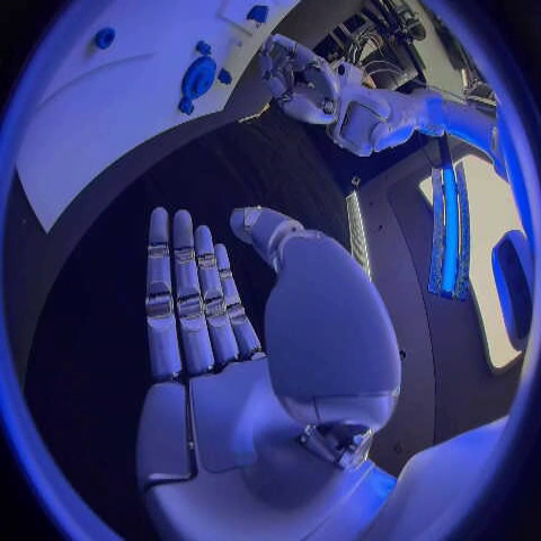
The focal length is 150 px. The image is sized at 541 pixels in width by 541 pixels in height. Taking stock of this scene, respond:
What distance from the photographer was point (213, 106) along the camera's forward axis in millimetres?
253

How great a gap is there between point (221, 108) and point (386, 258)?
1.90 metres

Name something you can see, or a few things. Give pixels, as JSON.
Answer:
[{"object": "board", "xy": [124, 103]}]

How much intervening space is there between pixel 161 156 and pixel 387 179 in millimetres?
2785

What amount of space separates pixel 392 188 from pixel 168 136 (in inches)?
102.37

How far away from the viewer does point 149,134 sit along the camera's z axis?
0.511 ft

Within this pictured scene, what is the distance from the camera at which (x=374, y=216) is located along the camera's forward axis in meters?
1.79

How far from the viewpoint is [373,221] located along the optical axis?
1776mm

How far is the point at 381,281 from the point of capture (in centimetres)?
140.1

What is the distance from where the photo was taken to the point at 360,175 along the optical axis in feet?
7.12

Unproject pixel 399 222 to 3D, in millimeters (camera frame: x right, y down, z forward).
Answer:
(1639, -466, 1421)

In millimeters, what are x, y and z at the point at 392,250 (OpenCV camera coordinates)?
(1460, -175, 1402)

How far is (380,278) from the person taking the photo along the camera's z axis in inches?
56.03

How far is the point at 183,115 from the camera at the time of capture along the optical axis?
19.5 centimetres

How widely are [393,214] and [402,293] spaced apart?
2.953 ft
